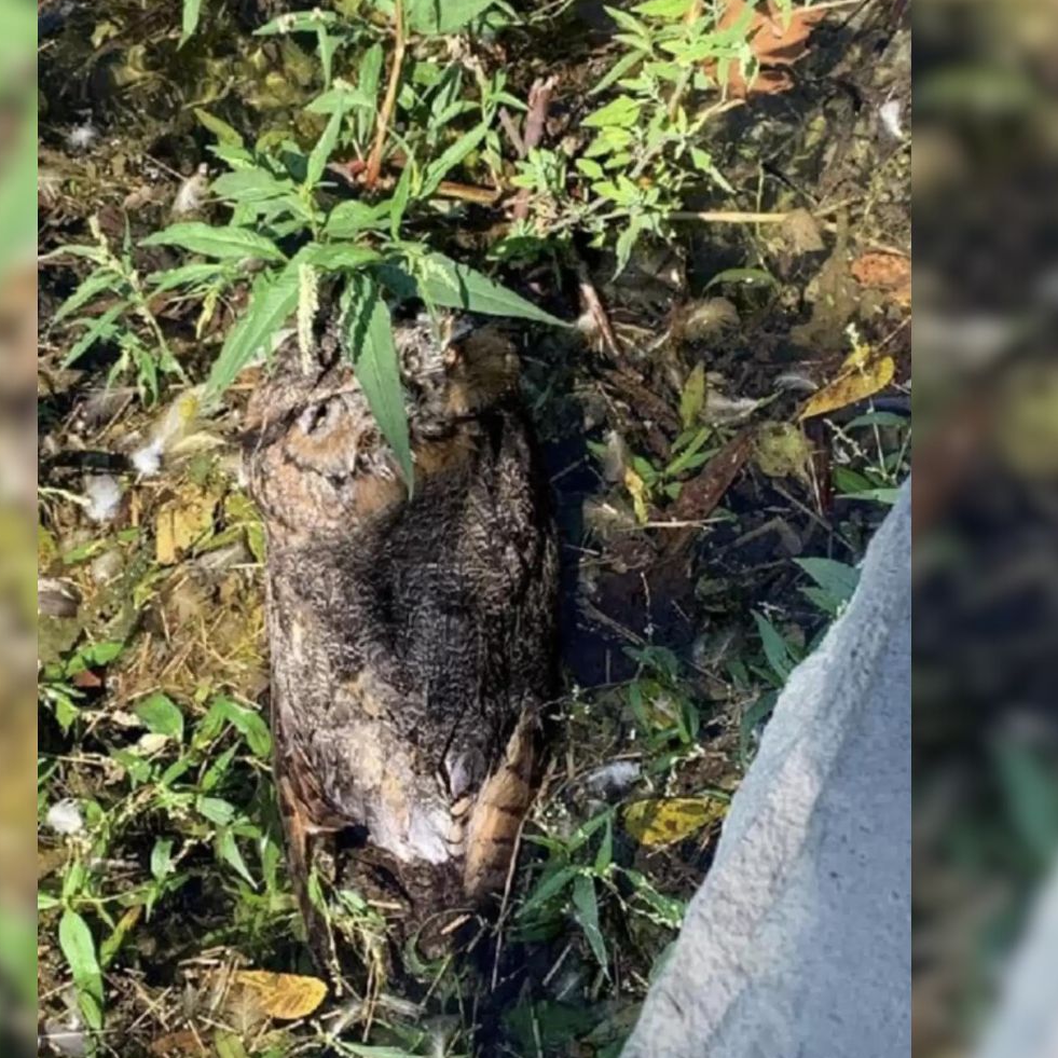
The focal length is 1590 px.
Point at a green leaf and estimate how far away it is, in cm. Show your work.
Location: (379, 368)
Opposite edges: (357, 276), (409, 490)
Size in the image = sqrt((409 - 357)^2 + (490 - 276)^2) = 220 px
Physical size: about 10.5 cm
Distance = focal length * physical size / size in the image = 1590 * 10.5 / 220 = 75.9 cm
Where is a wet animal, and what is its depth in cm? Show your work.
Location: (406, 620)
Opposite edges: (399, 334), (430, 950)
Size in the image = sqrt((430 - 399)^2 + (950 - 334)^2) = 617 px
Physical size: about 32.2 cm
Distance = focal length * physical size / size in the image = 1590 * 32.2 / 617 = 83.0 cm
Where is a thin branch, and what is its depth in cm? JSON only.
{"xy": [388, 94], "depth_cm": 83.7}
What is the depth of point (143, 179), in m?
0.877
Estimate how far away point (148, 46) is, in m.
0.888
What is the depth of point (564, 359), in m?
0.870
